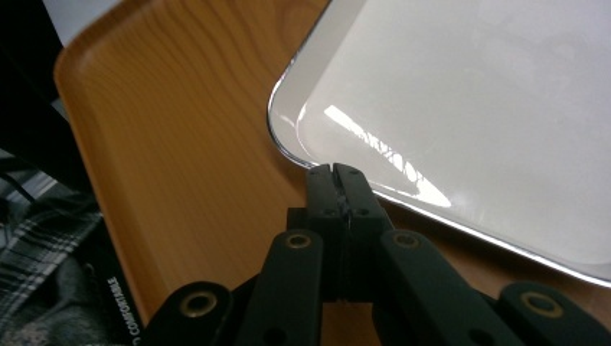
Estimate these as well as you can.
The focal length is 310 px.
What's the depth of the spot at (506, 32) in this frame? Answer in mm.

141 millimetres.

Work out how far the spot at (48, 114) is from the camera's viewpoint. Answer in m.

0.373 metres.

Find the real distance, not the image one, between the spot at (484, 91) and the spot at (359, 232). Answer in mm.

100 millimetres.

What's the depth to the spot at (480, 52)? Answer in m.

0.141 metres.

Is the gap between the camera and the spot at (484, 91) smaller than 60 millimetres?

Nope.

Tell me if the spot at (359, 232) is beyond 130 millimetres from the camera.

Nope.

